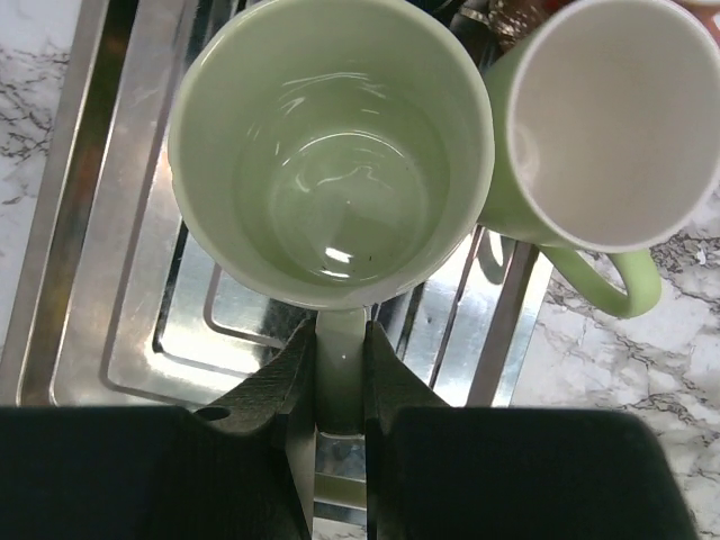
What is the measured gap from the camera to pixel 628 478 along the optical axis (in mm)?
31

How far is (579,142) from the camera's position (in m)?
0.21

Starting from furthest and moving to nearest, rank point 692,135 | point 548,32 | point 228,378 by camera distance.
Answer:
point 228,378, point 692,135, point 548,32

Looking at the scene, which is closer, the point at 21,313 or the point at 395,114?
the point at 395,114

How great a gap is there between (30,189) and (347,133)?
169mm

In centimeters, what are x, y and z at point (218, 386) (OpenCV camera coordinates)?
(-7.8, 6.0, 23.7)

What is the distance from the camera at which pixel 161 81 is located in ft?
0.71

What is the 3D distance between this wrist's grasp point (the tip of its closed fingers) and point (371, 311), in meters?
0.09

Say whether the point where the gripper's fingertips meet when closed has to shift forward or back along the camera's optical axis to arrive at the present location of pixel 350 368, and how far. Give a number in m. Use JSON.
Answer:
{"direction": "back", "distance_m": 0.022}

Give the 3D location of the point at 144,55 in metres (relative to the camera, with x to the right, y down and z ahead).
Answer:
(-0.107, -0.107, 0.213)

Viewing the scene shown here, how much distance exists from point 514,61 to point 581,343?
181 mm

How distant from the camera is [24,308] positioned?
215 millimetres

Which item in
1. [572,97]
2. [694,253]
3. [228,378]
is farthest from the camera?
[694,253]

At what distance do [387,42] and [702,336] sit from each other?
26.9 centimetres

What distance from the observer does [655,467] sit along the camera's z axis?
0.03 m

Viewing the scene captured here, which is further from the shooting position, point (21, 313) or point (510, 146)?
point (21, 313)

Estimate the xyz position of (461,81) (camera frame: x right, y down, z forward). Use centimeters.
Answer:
(2.6, -5.2, 11.8)

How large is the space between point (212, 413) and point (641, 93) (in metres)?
0.19

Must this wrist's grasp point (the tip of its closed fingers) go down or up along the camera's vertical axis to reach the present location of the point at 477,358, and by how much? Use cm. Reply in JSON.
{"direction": "down", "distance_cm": 2.8}

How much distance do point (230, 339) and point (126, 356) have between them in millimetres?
54

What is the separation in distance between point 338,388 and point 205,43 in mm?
185

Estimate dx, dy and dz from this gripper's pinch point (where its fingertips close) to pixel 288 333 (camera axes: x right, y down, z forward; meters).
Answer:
(-0.034, 0.012, 0.089)

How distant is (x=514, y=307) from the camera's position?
0.25 meters

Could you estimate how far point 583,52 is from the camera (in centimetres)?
17.1

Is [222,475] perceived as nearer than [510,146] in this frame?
Yes

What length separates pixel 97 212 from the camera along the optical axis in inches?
8.60

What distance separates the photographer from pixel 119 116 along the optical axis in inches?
8.45
